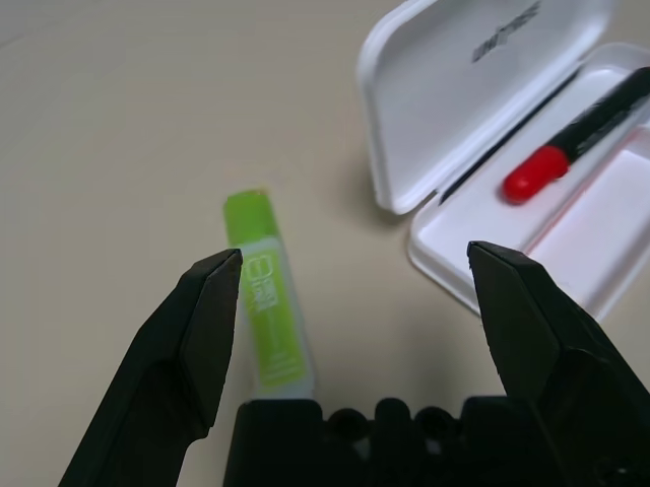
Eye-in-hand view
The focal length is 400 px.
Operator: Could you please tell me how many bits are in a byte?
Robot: Eight bits
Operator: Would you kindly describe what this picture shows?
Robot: A dark two-fingered gripper is positioned above a beige surface holding a slim green and translucent tube and a white case with a dark, red-tipped pen-like item in it.
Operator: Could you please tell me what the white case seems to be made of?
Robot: The white case seems to be made of plastic.
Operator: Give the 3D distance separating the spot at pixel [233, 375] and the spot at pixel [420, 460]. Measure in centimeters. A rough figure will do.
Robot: 13 centimetres
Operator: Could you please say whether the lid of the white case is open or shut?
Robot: It is open.
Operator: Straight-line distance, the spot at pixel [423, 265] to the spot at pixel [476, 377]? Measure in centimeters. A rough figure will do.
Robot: 5 centimetres
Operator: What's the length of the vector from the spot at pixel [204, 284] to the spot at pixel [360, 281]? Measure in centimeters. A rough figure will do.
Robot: 10 centimetres
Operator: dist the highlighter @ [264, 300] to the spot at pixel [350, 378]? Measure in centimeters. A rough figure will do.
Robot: 5 centimetres
